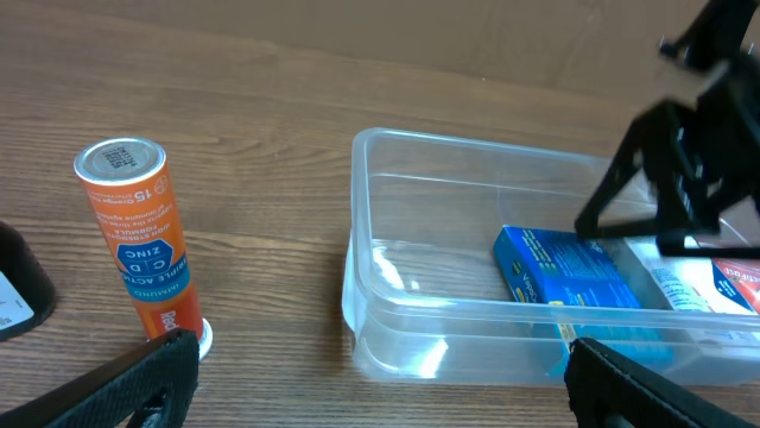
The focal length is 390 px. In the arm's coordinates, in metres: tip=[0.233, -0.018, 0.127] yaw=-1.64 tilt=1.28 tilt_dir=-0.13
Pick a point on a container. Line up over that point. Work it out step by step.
Container: pixel (444, 331)
Where the gripper would land: below the image
Offset right in the image: about 0.041 m
Offset up in the image: about 0.044 m
Image right, in the arm's axes = (cos(yaw), sin(yaw)) = (cos(-1.64), sin(-1.64)) = (-0.069, -0.998)
Image up, in the arm's axes = (-sin(yaw), cos(yaw)) = (0.998, -0.069)
Move = offset right * image right + offset up * image up = 0.041 * (-0.069, -0.998) + 0.044 * (0.998, -0.069) = (0.041, -0.044) m
New position = tip + move = (0.233, -0.018) + (0.041, -0.044) = (0.274, -0.062) m
Length of the move = sqrt(0.041^2 + (-0.044)^2) = 0.060 m
Already lined up (within 0.02 m)? 0.060 >= 0.02, so no
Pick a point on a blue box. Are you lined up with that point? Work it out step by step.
Blue box: pixel (558, 268)
Where the gripper would land: below the image
Offset right in the image: about 0.148 m
Offset up in the image: about 0.128 m
Image right, in the arm's axes = (cos(yaw), sin(yaw)) = (cos(-1.64), sin(-1.64)) = (-0.069, -0.998)
Image up, in the arm's axes = (-sin(yaw), cos(yaw)) = (0.998, -0.069)
Move = offset right * image right + offset up * image up = 0.148 * (-0.069, -0.998) + 0.128 * (0.998, -0.069) = (0.118, -0.157) m
New position = tip + move = (0.233, -0.018) + (0.118, -0.157) = (0.351, -0.175) m
Length of the move = sqrt(0.118^2 + (-0.157)^2) = 0.196 m
Lined up (within 0.02 m)? 0.196 >= 0.02, so no
